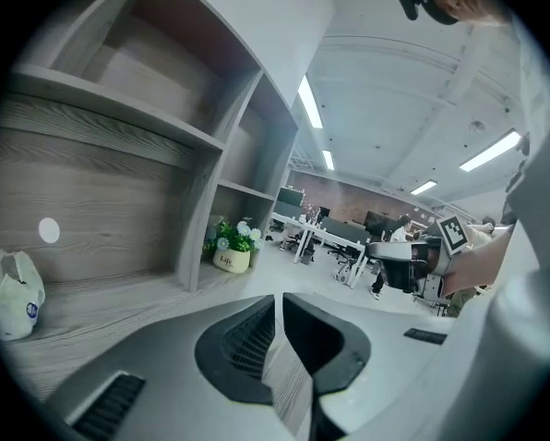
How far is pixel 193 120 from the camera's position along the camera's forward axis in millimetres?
273

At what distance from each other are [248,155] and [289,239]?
291.0 centimetres

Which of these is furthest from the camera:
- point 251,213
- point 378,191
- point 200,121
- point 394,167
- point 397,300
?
point 378,191

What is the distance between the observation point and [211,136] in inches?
10.69

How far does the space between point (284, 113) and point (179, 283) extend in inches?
22.94

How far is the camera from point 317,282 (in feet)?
6.88

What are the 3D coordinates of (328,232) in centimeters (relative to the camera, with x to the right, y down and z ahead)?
(94.4, 21.4, 236.9)

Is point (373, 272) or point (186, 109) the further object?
point (373, 272)

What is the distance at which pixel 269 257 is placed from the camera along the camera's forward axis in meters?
2.58

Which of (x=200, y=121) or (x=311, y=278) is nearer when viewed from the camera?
(x=200, y=121)

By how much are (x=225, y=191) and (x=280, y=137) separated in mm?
289

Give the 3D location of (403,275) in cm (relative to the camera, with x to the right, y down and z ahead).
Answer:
(24.0, 10.3, 19.2)

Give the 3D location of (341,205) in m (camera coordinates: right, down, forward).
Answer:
(2.382, -0.534, 4.637)

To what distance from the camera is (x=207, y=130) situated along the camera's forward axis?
28.3cm

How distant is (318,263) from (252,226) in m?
2.88

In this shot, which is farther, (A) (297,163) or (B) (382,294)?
(A) (297,163)

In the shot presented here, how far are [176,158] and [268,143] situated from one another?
0.34 m

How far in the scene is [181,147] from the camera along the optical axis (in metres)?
0.28

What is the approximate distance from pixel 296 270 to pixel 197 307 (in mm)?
2261

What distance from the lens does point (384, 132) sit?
1.96 m

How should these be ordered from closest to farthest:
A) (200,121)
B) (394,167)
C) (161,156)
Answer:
(161,156) → (200,121) → (394,167)

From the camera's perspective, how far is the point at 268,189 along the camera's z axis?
502mm

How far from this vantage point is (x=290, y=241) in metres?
3.30
